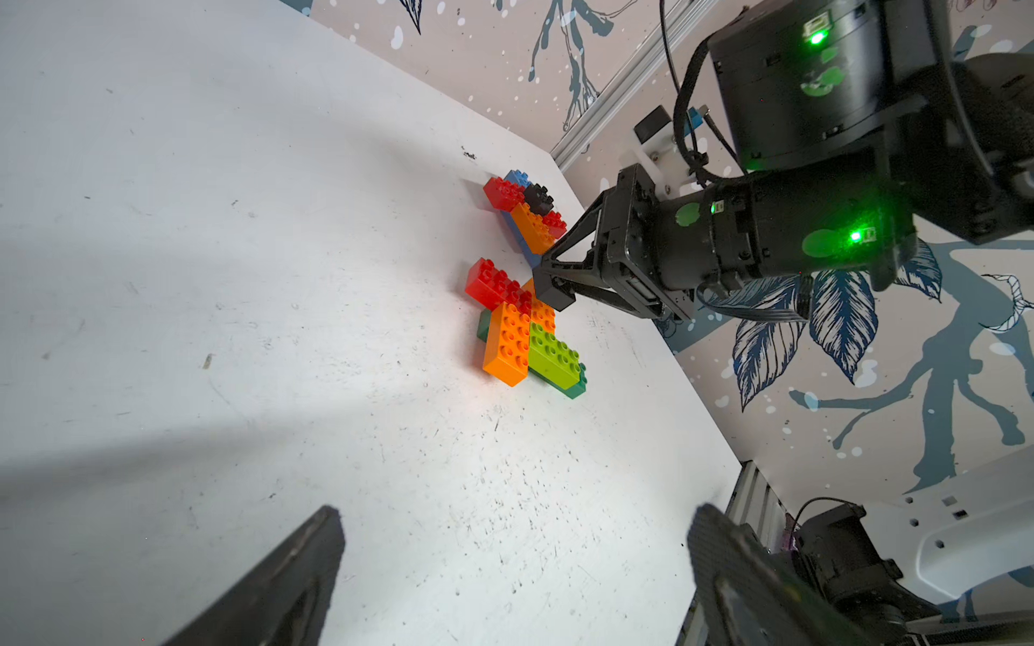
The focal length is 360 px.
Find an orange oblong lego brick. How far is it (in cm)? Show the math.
Location: (508, 346)
Opposite edges: (503, 382), (513, 306)
Apparent size = √((513 - 503)² + (382 - 306)²) = 77 px
True size ≈ 6.5 cm
Depth = focal length · true size / apparent size = 360 · 6.5 / 77 = 30.4 cm
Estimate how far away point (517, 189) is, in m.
0.475
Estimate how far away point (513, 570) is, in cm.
23.8
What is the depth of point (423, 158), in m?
0.440
